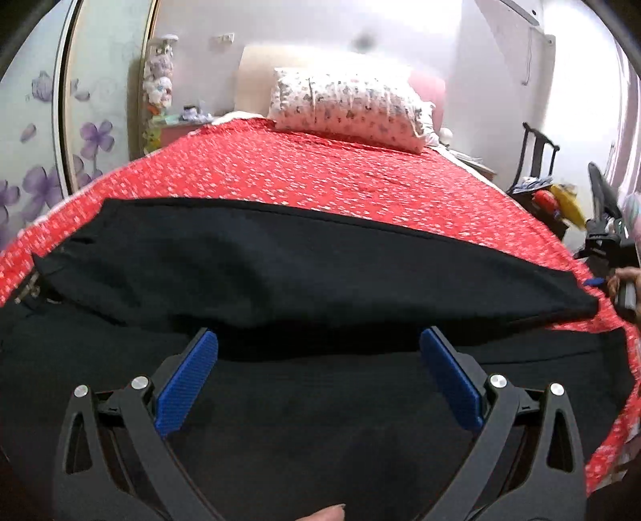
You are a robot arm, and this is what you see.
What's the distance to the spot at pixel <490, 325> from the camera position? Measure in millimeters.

About 187mm.

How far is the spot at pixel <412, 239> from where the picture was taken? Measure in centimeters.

Its depth is about 31.8cm.

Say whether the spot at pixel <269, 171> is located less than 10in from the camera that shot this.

no

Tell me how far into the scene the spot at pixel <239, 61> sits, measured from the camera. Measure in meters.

That's 1.293m.

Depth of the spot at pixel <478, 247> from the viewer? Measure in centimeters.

It's about 33.4cm away.

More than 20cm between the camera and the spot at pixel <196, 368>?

no

